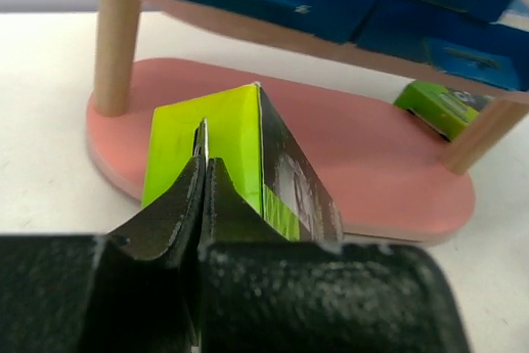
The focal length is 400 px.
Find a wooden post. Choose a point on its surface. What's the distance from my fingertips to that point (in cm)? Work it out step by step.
Where the fingertips would meet: at (210, 164), depth: about 14.9 cm
Wooden post: at (502, 114), depth: about 36.5 cm
Ahead = object depth - fingertip depth = 36.5 - 14.9 = 21.6 cm
Right of the fingertips: about 26.1 cm
Down from the fingertips: about -2.1 cm
Straight-line distance = sqrt(ahead^2 + right^2 + down^2) = sqrt(21.6^2 + 26.1^2 + (-2.1)^2) = 33.9 cm
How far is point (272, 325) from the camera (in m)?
0.03
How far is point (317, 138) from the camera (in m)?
0.40
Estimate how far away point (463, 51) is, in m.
0.20
